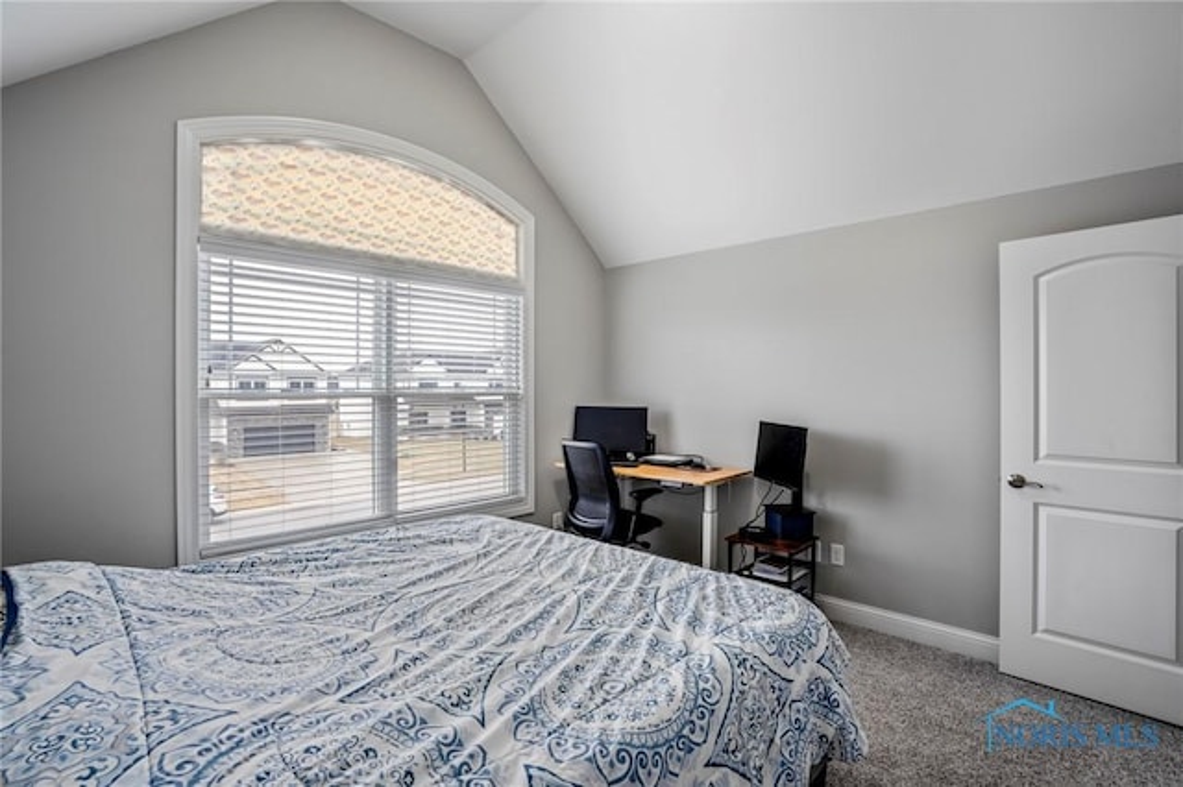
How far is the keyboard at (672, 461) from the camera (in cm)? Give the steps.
Edges: (639, 459), (704, 462)
Actual size ≈ 41.7 cm
Size in the image = √((704 − 639)² + (462 − 459)²) = 65 px
Focal length ≈ 560 px
Distance from the camera = focal length × actual size / size in the image = 560 × 41.7 / 65 = 359.3 cm
